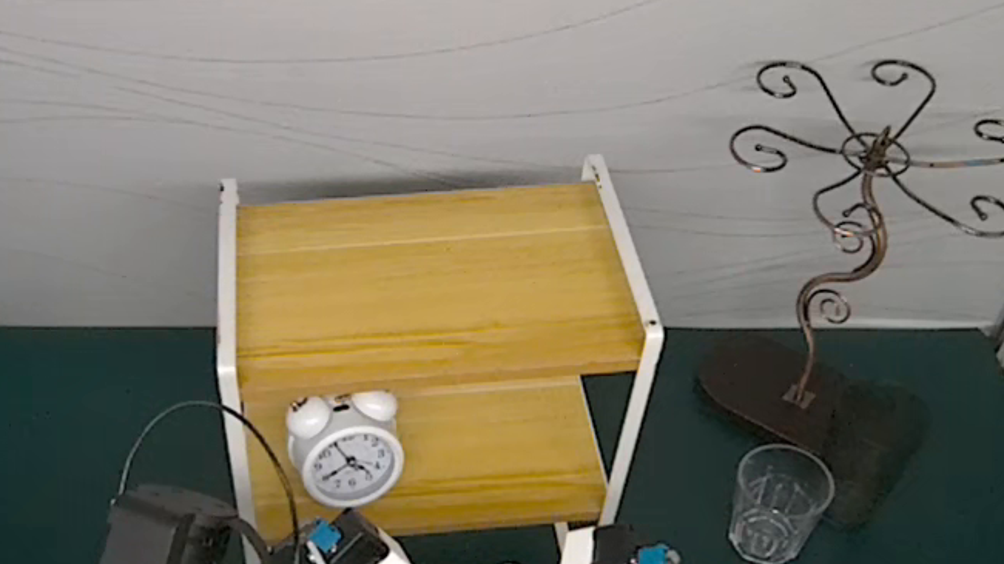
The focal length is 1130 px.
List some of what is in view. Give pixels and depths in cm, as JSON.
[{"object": "dark metal jewelry stand", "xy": [865, 436], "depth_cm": 100.6}, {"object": "clear drinking glass", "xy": [781, 489], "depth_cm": 106.2}]
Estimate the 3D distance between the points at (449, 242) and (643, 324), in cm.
17.0
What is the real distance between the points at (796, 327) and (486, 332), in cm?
45.7
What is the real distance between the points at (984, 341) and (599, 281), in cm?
66.2
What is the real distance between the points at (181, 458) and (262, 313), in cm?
22.0
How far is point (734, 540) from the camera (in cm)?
106.5
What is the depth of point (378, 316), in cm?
79.9
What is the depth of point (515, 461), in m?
0.909
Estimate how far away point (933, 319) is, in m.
1.265
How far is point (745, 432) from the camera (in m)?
1.151
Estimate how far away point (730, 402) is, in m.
1.171
